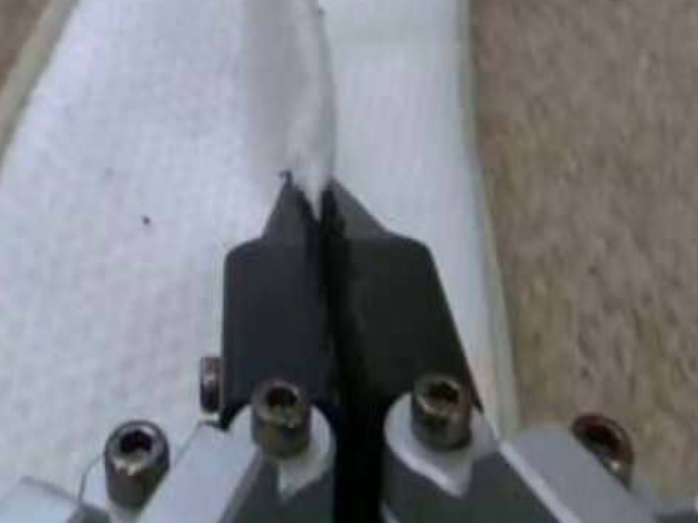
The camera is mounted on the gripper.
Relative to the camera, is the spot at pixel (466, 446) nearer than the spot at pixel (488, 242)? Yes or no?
yes
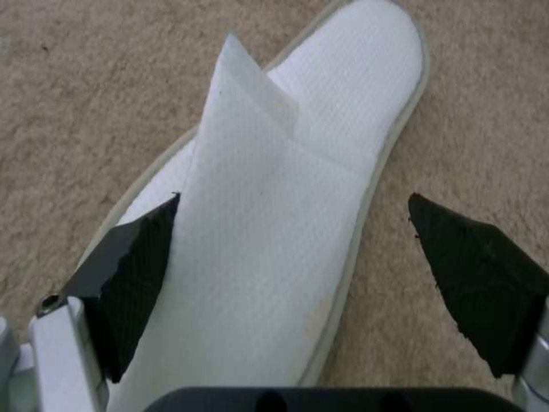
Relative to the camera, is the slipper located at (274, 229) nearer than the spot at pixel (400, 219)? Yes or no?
yes
